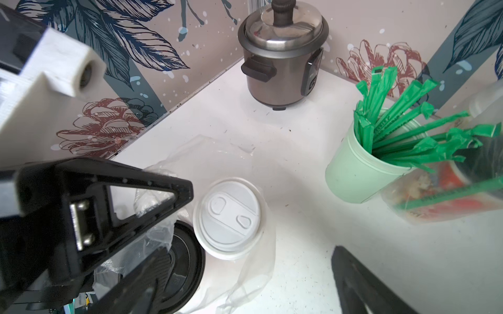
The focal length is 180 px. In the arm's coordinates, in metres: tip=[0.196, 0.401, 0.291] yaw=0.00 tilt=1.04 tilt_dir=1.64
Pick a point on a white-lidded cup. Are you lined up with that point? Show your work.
White-lidded cup: at (228, 217)
Going straight down, the gripper lands at: (268, 271)
Offset right in the picture ≈ -0.037 m
Offset up in the picture ≈ 0.045 m
Picture right, in the arm's axes = (cos(yaw), sin(yaw)) = (cos(0.00), sin(0.00)) = (1.000, 0.000)
Picture up, in the arm's axes = (-sin(yaw), cos(yaw)) = (0.000, 1.000)
Move = offset right × picture right + offset up × picture up = -0.037 × (1.000, 0.000) + 0.045 × (0.000, 1.000) = (-0.037, 0.045) m
Goal = tip + move = (0.196, 0.401) + (-0.037, 0.045) = (0.159, 0.446) m
Length of the move = √((-0.037)² + 0.045²) = 0.058 m
Lined up (within 0.02 m)? 0.058 ≥ 0.02, so no
